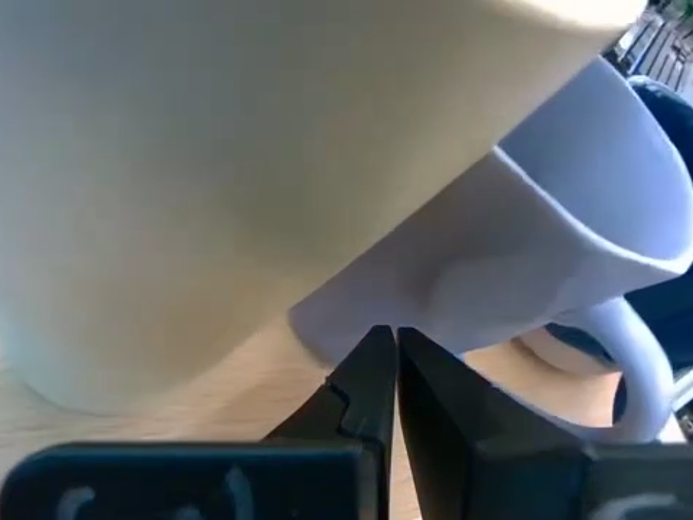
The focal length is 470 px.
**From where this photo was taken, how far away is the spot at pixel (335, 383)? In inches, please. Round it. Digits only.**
3

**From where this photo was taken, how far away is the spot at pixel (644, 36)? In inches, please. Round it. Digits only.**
32

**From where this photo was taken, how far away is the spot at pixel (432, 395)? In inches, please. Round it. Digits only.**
3

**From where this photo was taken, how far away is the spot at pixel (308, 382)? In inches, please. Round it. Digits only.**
12

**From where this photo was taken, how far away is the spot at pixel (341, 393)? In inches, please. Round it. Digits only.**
3

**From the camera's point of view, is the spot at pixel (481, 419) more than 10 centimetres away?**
No.

